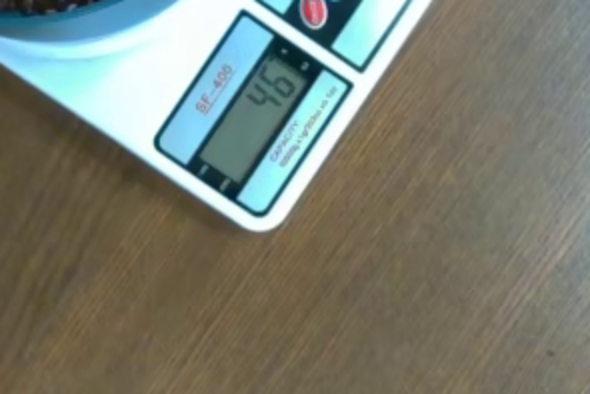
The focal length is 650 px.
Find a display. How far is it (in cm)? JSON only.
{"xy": [279, 85], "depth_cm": 26.9}
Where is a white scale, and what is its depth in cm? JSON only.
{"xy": [229, 87], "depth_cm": 26.8}
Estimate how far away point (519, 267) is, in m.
0.273
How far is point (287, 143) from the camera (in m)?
0.269
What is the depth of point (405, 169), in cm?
28.0
